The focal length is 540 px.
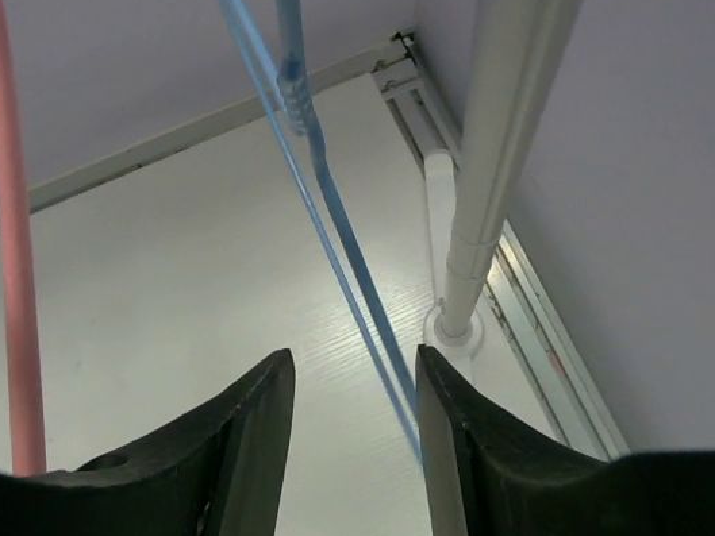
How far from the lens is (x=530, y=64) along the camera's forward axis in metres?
0.115

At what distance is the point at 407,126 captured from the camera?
23.39 inches

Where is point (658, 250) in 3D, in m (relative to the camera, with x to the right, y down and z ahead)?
(0.199, -0.012, 0.346)

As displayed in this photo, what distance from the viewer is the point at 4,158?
186mm

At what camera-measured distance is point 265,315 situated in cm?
54.5

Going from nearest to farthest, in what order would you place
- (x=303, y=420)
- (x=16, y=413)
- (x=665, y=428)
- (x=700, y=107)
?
1. (x=16, y=413)
2. (x=700, y=107)
3. (x=665, y=428)
4. (x=303, y=420)

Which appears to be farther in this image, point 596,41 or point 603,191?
point 603,191

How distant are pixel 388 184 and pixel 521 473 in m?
0.524

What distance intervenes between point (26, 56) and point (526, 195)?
1.506ft

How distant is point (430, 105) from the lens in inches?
23.76

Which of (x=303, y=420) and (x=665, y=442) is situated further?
(x=303, y=420)

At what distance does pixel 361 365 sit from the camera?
0.525 m

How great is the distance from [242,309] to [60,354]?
0.632 ft

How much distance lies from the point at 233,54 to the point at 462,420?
0.539m

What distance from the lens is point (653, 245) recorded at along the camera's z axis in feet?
1.148

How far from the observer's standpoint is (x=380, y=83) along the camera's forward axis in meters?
0.611

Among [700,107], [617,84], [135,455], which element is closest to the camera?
[135,455]

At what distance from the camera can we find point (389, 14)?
1.947 ft

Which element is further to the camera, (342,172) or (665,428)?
(342,172)

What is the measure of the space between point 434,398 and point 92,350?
52.3cm

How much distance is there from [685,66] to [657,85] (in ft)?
0.079

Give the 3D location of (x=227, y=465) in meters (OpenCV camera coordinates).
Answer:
(-0.021, 0.033, 0.088)

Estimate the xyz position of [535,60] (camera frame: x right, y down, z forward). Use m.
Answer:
(0.038, -0.044, 0.114)
